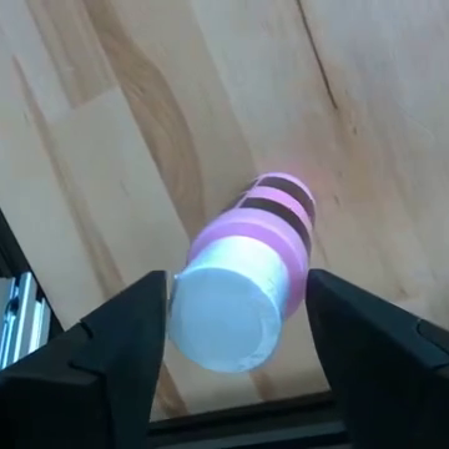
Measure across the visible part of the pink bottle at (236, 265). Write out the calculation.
True span ≈ 3.2 cm
Edge pixels: (192, 243), (302, 298)
Apparent span = √((302 - 192)² + (298 - 243)²) = 123 px
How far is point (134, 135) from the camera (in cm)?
18.7
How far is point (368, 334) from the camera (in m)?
0.074
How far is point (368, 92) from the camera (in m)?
0.154
